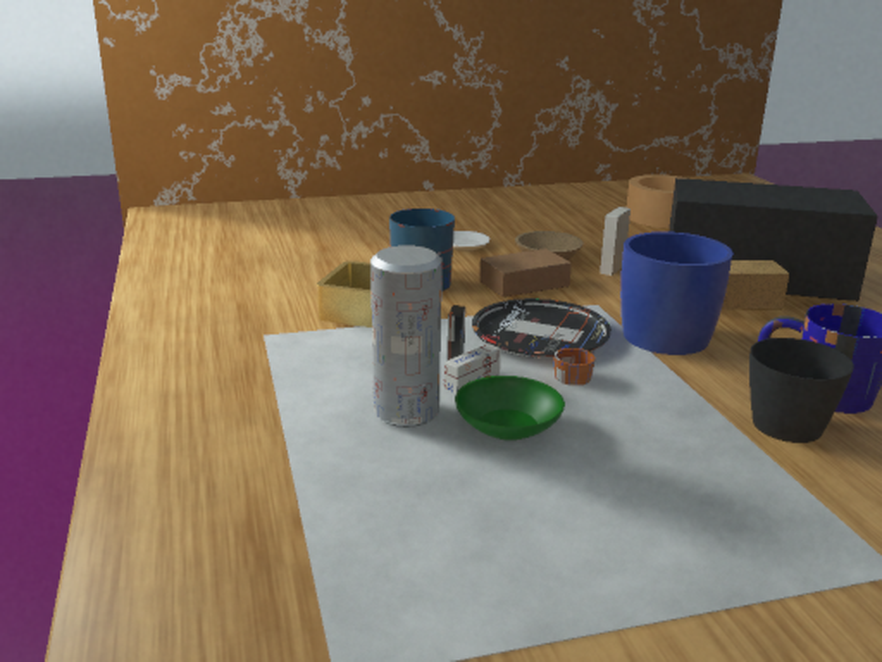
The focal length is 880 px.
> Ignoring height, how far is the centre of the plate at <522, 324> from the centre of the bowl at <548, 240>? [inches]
9.1 inches
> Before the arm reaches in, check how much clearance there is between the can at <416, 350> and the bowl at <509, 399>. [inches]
0.6 inches
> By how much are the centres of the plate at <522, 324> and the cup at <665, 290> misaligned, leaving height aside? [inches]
4.8 inches
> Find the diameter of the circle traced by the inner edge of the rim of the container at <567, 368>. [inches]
1.2 inches
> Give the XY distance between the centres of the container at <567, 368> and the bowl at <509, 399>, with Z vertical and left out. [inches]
4.3 inches
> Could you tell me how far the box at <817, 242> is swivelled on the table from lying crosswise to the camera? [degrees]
13°
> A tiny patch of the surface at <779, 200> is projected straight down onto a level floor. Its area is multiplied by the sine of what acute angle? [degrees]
89°
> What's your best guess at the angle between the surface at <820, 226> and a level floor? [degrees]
90°
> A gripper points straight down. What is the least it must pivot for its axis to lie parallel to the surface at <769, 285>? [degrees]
0°
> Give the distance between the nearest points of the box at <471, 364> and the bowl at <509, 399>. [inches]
0.9 inches
